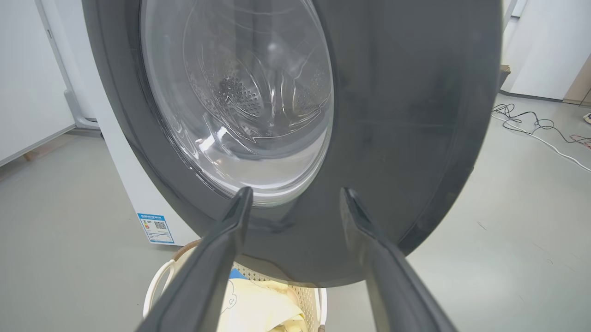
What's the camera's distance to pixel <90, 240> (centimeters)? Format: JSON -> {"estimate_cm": 60.9}
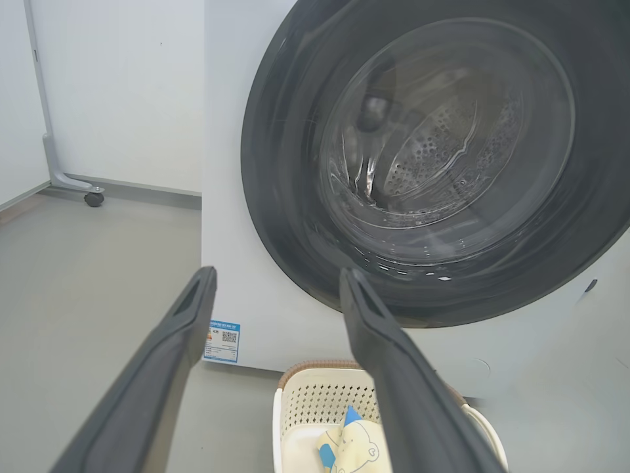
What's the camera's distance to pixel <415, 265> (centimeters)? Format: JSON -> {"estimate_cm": 48.5}
